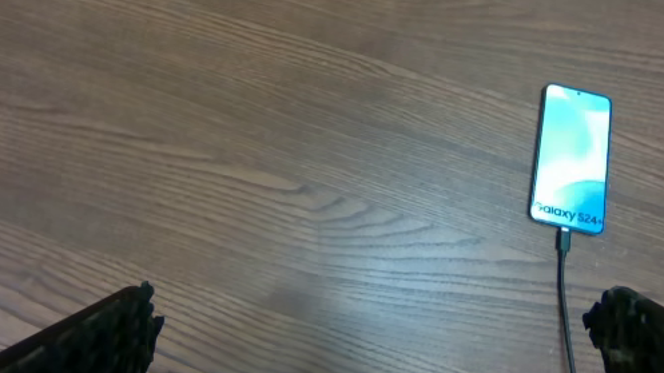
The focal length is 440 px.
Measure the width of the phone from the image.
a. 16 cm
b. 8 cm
b. 8 cm
